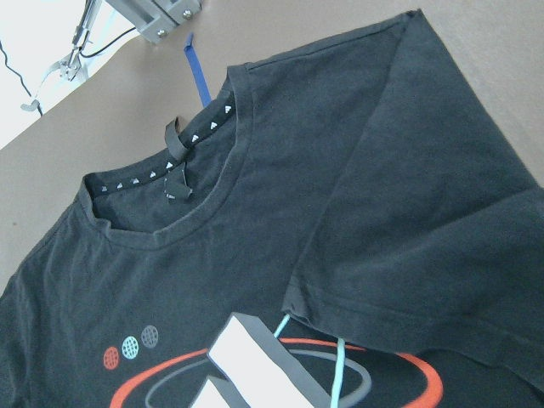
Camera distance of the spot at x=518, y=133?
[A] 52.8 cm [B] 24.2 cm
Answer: B
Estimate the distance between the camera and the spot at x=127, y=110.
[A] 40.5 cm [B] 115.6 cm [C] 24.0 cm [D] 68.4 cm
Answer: A
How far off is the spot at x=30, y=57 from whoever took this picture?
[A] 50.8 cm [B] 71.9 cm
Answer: B
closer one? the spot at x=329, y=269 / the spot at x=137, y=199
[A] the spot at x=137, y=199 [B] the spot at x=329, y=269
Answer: B
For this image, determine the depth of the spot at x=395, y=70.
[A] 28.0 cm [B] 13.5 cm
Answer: A
